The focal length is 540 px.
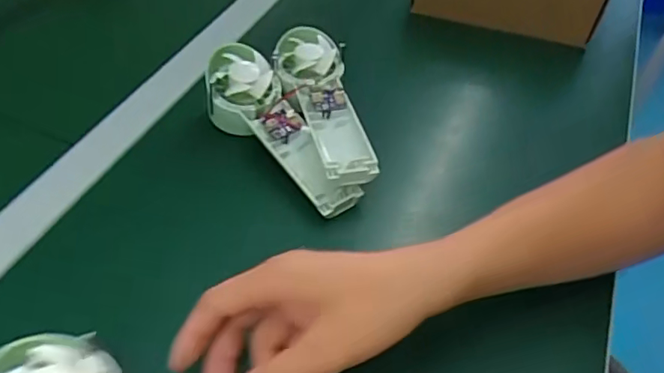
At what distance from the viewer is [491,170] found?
85.7 cm

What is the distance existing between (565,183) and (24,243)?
1.453 ft

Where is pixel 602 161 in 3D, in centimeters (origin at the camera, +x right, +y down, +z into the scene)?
(18.5, -1.7, 37.0)

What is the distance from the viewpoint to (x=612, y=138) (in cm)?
88.1

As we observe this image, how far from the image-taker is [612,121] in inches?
33.61

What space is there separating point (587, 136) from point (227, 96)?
0.650 metres

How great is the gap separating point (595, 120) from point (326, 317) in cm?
71.8

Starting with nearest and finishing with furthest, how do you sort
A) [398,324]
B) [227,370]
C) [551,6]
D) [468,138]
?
[398,324] < [227,370] < [551,6] < [468,138]

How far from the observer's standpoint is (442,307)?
1.004 feet

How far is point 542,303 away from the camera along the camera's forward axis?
0.366 m

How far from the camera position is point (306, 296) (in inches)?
11.04

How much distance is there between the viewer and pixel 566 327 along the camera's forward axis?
37.2 centimetres

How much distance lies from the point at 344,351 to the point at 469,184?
628mm

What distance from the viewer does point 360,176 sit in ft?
1.347

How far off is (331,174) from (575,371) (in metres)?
0.220

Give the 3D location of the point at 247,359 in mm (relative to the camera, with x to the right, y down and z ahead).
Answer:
(-52, 107, 335)

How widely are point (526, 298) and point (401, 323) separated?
0.119 metres

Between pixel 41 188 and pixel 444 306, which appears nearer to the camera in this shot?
pixel 444 306

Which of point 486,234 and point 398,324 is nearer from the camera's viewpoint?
point 398,324

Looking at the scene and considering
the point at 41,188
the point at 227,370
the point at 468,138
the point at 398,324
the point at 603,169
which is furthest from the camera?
the point at 468,138

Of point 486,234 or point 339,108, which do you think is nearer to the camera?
point 486,234

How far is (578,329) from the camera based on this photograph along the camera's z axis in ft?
1.228

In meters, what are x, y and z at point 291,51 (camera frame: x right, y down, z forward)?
(-0.038, -0.126, 0.505)
